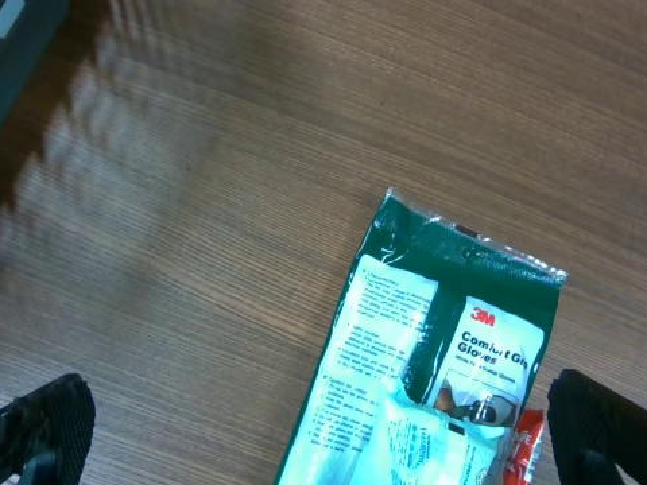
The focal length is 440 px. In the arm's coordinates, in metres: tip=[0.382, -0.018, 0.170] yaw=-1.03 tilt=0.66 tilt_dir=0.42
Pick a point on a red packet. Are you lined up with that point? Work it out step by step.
Red packet: pixel (519, 466)
Going straight down, the gripper lands at: (292, 354)
Gap right in the picture ≈ 0.129 m
Gap up in the picture ≈ -0.060 m
Picture right, in the arm's axes = (cos(yaw), sin(yaw)) = (cos(-1.03), sin(-1.03)) = (0.515, -0.857)
Picture up, in the arm's axes = (-sin(yaw), cos(yaw)) = (0.857, 0.515)
Move = gap right × picture right + gap up × picture up = 0.129 × (0.515, -0.857) + (-0.060) × (0.857, 0.515) = (0.015, -0.141) m
New position = tip + move = (0.382, -0.018) + (0.015, -0.141) = (0.397, -0.159) m
Distance to move = √(0.015² + (-0.141)²) = 0.142 m
Lined up (within 0.02 m)? 0.142 ≥ 0.02, so no
